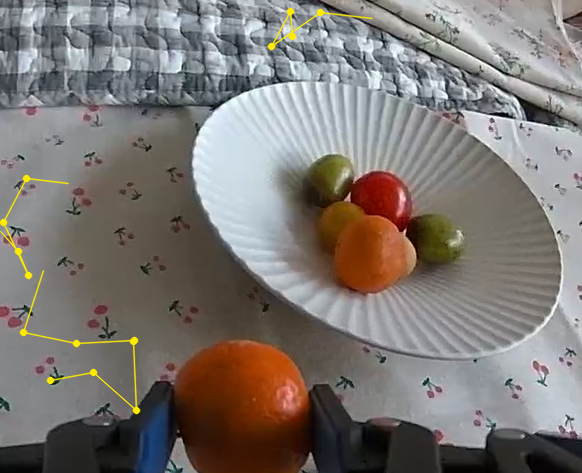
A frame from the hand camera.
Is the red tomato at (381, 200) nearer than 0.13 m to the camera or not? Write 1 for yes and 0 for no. 0
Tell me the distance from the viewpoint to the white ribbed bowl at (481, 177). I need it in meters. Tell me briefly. Depth: 0.359 m.
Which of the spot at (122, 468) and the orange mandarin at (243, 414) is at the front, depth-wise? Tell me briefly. The spot at (122, 468), it seems.
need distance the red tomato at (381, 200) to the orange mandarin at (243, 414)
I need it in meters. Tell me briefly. It's about 0.206 m.
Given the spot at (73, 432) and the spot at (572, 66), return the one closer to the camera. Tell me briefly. The spot at (73, 432), by the look of it.
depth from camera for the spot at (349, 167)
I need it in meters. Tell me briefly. The camera is 0.326 m from the spot at (349, 167).
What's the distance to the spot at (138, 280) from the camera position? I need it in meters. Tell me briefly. I'd say 0.268 m.
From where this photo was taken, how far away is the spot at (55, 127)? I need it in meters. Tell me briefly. 0.333 m.
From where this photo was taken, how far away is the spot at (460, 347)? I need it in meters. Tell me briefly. The spot at (460, 347) sits about 0.242 m away.
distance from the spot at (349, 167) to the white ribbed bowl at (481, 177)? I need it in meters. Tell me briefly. approx 0.097 m
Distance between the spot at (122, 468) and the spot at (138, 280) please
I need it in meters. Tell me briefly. I get 0.183 m.
